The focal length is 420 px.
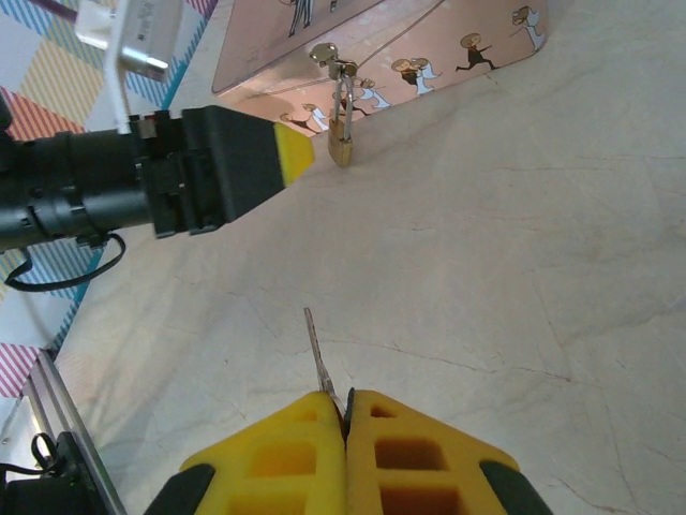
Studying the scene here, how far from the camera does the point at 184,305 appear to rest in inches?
17.31

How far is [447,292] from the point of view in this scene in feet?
0.839

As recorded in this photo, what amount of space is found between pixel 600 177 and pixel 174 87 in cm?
68.8

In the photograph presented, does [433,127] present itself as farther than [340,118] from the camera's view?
No

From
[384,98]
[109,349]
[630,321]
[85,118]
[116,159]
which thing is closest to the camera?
[630,321]

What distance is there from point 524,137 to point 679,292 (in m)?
0.119

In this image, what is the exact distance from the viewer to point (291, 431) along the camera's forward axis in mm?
73

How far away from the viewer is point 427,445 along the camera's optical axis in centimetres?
7.0

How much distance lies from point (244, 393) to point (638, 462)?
0.859 ft

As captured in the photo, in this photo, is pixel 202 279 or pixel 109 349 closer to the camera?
pixel 202 279

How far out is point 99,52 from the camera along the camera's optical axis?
2.052 feet

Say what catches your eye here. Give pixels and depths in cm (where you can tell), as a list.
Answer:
- padlock (341, 145): 32.5 cm
- thin grey key (319, 359)

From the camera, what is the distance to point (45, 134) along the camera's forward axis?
60.6 cm

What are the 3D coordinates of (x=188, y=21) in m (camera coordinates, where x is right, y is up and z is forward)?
(-0.251, 0.397, 0.700)

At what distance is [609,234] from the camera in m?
0.209

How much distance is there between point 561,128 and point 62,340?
76.5 centimetres

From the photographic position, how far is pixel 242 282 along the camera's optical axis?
1.271ft

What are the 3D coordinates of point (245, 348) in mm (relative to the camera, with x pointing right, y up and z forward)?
(-78, -76, 357)
